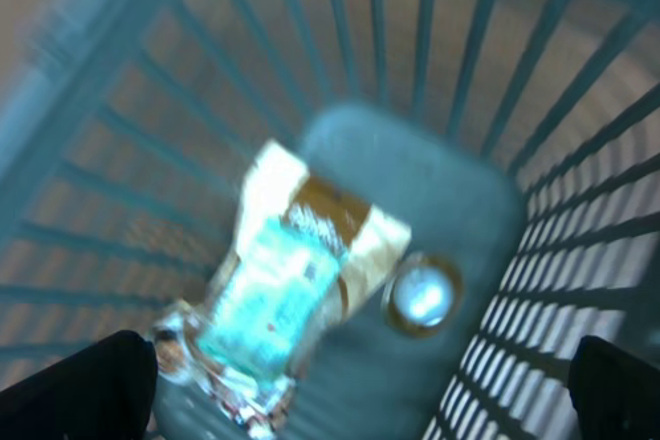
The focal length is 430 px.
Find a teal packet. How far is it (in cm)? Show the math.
Position in the image: (286, 275)
Endpoints: (232, 366), (307, 235)
Span in the image = √((307 − 232)² + (366 − 235)²) = 151 px
Real span ≈ 12.0 cm
Distance from the camera = focal length × real span / span in the image = 430 × 12.0 / 151 = 34.2 cm
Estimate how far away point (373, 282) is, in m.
0.39
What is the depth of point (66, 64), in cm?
20.3
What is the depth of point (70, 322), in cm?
27.6
